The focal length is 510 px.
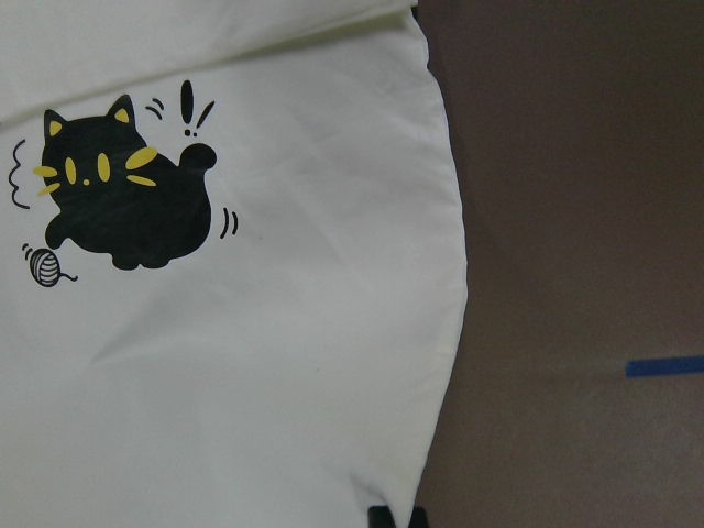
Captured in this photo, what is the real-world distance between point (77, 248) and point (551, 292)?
0.336 metres

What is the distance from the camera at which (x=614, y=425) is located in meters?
0.305

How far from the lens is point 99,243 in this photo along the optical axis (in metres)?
0.375

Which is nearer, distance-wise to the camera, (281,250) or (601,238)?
(601,238)

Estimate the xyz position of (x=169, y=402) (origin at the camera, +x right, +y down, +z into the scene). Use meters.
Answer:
(-0.131, 0.100, 0.363)

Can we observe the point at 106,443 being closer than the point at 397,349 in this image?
No

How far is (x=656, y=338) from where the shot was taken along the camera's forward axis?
291 mm

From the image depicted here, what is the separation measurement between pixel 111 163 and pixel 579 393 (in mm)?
347

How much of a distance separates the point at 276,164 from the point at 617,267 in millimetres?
215

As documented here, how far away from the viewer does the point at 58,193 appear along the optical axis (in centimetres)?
37.8

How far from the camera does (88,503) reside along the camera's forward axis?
389 mm

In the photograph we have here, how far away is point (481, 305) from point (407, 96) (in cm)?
13.5

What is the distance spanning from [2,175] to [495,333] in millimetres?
381

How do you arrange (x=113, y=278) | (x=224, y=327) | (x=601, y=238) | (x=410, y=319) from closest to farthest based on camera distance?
(x=601, y=238)
(x=410, y=319)
(x=224, y=327)
(x=113, y=278)

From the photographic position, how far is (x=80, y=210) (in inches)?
14.76

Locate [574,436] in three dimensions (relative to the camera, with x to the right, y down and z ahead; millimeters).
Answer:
(136, 107, 312)

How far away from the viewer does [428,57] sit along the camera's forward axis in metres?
0.298

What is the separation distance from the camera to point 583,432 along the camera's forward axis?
31.1 centimetres

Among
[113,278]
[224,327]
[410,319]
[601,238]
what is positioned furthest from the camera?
[113,278]

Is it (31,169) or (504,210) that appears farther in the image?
(31,169)

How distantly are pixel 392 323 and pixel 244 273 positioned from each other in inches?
4.14

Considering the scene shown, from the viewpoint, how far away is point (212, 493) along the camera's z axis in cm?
35.9

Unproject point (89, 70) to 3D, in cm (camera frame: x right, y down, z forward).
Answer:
(-18.4, -13.4, 35.4)
